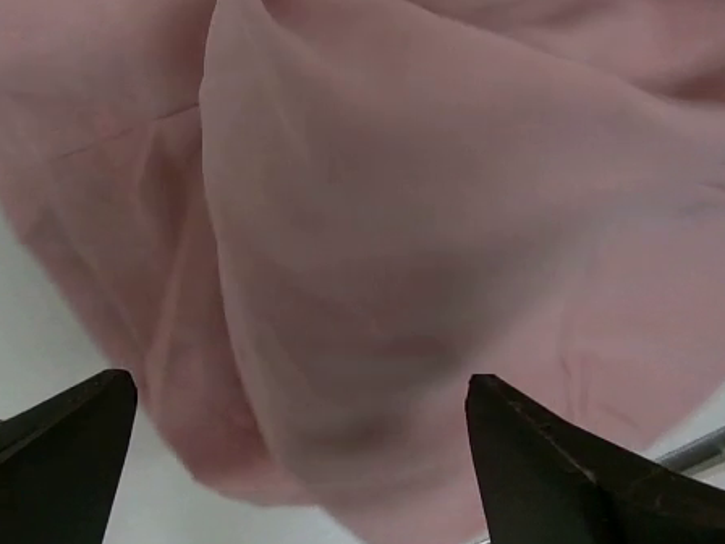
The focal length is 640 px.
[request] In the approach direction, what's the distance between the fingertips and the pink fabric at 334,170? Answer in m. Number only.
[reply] 0.043
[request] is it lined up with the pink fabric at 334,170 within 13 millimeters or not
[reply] Nope.
